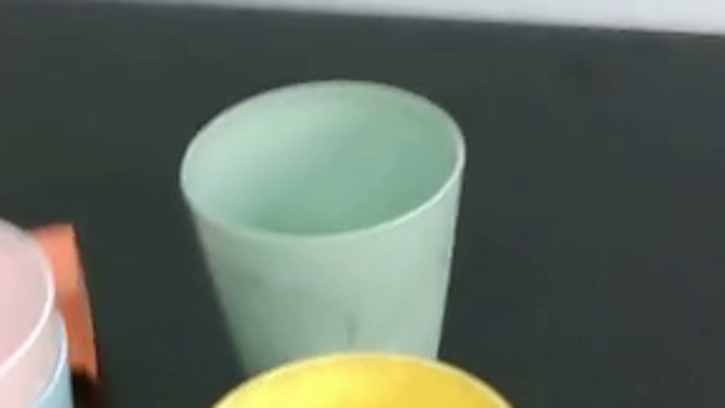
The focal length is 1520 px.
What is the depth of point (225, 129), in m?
0.440
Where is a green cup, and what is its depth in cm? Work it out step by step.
Location: (318, 185)
Opposite edges: (199, 235), (457, 212)
Apparent size = √((457 - 199)² + (235 - 212)²) = 259 px
Real size ≈ 7.1 cm
Depth = focal length · real size / apparent size = 1520 · 7.1 / 259 = 41.7 cm
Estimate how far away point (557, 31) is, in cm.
60.8
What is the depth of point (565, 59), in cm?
59.4
